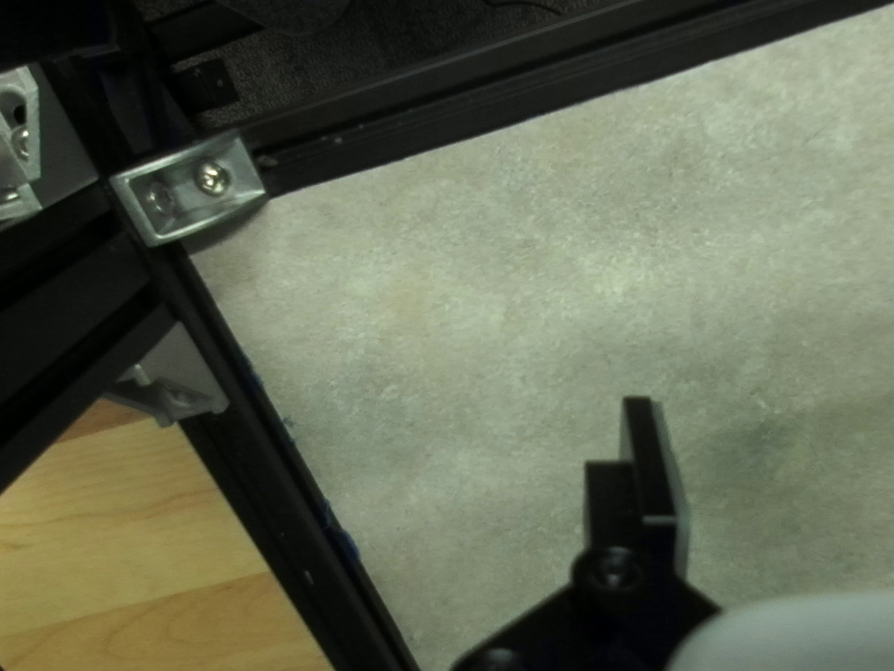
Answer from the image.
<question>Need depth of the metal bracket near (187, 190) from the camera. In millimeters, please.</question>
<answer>The camera is 212 millimeters from the metal bracket near (187, 190).</answer>
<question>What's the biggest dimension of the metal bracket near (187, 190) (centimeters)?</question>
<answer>I'd say 3.4 centimeters.</answer>
